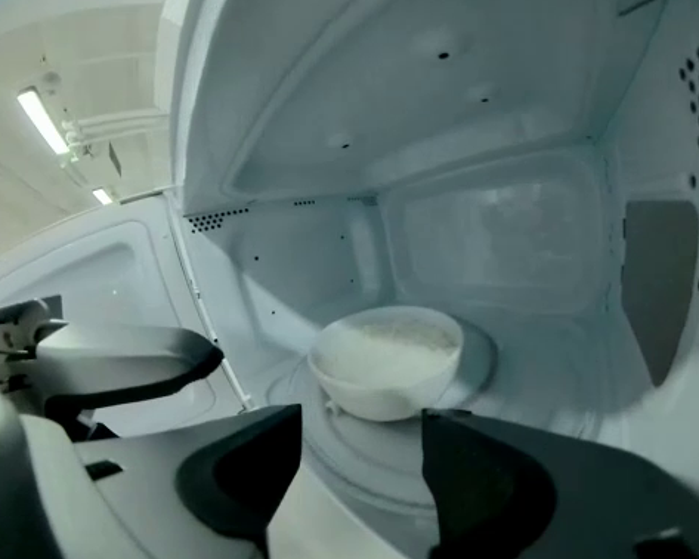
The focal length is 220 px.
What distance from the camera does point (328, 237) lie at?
28.7 centimetres

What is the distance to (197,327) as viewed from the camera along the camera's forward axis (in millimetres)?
185

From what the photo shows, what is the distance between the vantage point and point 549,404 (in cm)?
10.0

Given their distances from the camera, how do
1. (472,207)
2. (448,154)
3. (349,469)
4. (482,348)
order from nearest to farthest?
1. (349,469)
2. (482,348)
3. (448,154)
4. (472,207)

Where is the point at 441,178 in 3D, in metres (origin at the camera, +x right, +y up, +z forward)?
(0.109, 0.125, 0.249)

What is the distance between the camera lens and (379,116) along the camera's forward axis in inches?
4.86

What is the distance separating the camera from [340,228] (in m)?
0.30

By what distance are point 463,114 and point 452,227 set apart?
0.471 ft

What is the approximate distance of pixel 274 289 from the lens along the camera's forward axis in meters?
0.24

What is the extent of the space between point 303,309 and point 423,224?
0.630ft

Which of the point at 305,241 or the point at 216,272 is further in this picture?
the point at 305,241

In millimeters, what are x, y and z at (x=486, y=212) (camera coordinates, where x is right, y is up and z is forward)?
(150, 77, 219)

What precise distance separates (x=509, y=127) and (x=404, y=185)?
5.97 inches

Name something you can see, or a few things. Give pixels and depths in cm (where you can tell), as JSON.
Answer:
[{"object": "bowl", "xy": [387, 358]}, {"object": "turntable", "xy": [481, 358], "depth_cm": 16.6}]

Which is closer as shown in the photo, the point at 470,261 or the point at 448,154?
the point at 448,154

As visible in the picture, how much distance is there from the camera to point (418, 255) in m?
0.31

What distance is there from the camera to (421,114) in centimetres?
12.9

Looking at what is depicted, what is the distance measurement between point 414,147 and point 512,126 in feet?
0.29
